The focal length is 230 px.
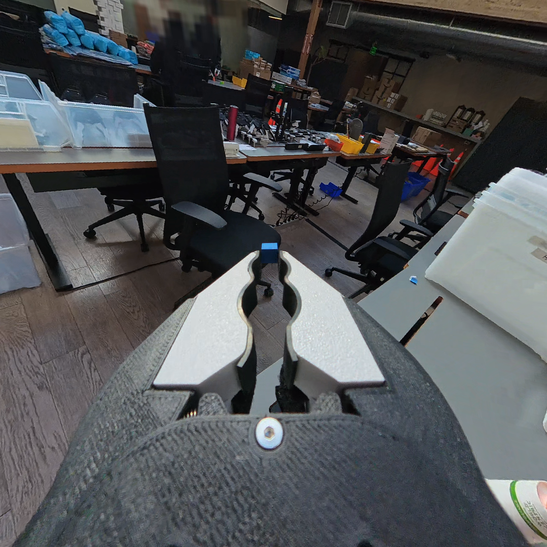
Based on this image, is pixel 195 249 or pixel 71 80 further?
pixel 71 80

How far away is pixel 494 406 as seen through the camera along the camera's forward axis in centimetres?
58.2

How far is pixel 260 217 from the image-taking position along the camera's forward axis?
240.6 cm

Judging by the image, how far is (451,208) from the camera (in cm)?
457.2

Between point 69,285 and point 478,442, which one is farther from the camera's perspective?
point 69,285

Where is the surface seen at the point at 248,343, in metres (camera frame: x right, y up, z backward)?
(-0.008, -0.023, -0.076)

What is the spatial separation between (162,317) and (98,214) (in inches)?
47.59

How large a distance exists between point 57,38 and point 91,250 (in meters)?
2.45

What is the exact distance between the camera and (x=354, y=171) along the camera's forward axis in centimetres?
331.0

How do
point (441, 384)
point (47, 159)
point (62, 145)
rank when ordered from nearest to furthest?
point (441, 384), point (47, 159), point (62, 145)

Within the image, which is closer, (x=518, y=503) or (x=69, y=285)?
(x=518, y=503)

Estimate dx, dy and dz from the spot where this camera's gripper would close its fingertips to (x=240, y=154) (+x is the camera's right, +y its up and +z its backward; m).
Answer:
(-0.217, 0.764, -1.346)

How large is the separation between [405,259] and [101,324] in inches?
68.03

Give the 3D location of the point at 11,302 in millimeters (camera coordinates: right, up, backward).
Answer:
(-1389, -155, -1218)

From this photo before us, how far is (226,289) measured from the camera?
0.10 meters

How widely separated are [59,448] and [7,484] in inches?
5.52

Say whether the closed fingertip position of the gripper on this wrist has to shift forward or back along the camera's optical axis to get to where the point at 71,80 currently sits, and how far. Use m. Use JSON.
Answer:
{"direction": "forward", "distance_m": 1.179}

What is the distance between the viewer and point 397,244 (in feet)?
5.69

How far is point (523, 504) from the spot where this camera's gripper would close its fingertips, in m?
0.59

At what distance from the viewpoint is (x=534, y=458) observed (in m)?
0.51

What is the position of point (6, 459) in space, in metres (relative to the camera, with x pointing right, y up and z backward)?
(-0.954, -0.663, -0.819)

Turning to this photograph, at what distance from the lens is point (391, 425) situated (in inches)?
2.16

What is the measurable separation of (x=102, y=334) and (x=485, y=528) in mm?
1525

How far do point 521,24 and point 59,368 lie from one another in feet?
27.14

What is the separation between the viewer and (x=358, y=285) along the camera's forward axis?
80.35 inches

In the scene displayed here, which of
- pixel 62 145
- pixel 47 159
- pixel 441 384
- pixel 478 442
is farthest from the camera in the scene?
pixel 62 145

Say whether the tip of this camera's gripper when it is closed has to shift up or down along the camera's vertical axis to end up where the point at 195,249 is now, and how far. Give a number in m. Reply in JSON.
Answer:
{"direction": "up", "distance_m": 0.105}
